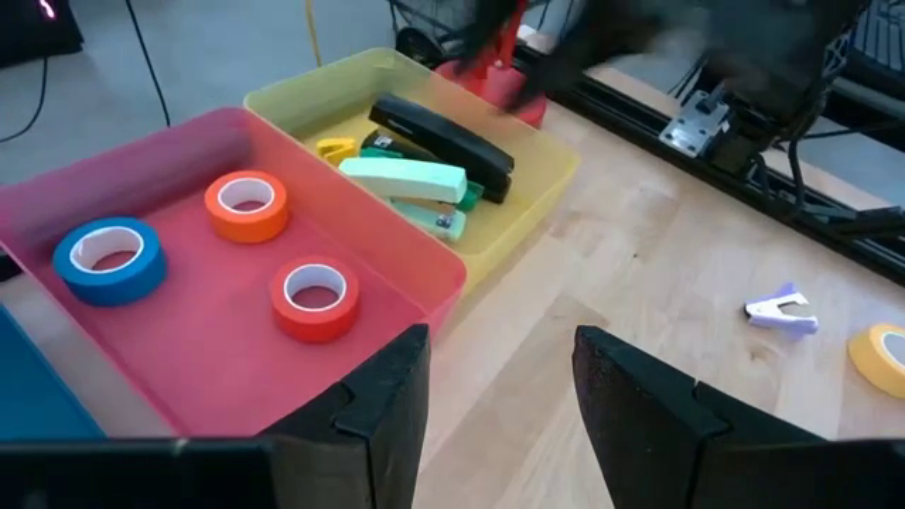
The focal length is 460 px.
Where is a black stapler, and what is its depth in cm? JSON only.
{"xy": [439, 137], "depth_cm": 43.0}
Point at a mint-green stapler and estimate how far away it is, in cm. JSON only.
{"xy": [402, 180], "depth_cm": 38.1}
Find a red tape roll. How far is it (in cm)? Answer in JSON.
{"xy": [316, 301], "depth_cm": 34.6}
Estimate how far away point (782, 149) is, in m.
0.599
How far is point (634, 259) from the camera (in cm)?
44.5
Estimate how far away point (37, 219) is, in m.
0.302
